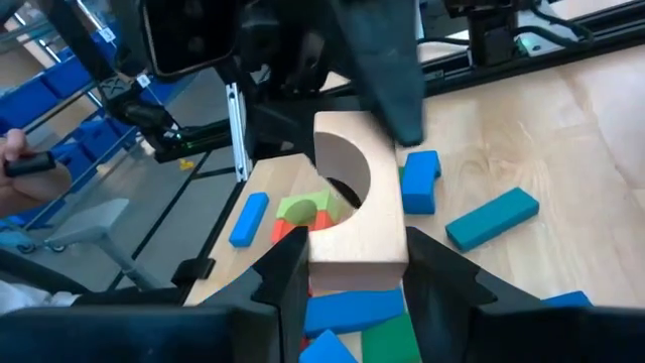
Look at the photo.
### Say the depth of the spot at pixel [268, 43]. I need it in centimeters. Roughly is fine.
Looks like 16 cm.

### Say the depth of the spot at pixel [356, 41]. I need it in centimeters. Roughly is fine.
Looks like 12 cm.

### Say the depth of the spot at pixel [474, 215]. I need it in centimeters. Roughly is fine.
Looks like 28 cm.

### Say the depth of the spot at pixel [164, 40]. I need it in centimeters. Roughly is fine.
Looks like 14 cm.

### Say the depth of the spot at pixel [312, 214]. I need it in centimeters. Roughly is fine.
Looks like 36 cm.

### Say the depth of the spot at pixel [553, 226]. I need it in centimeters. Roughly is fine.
Looks like 26 cm.

